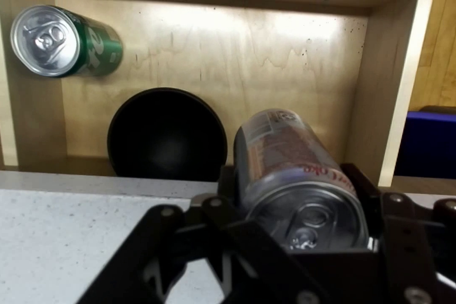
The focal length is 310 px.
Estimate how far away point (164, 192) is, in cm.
23.4
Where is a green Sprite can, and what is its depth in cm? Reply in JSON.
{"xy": [97, 46], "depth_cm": 27.1}
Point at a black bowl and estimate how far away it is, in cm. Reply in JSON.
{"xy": [167, 134], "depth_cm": 34.2}
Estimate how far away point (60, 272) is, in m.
0.243
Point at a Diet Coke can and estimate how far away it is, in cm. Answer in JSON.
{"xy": [291, 164], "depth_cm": 13.4}
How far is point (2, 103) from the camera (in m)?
0.276
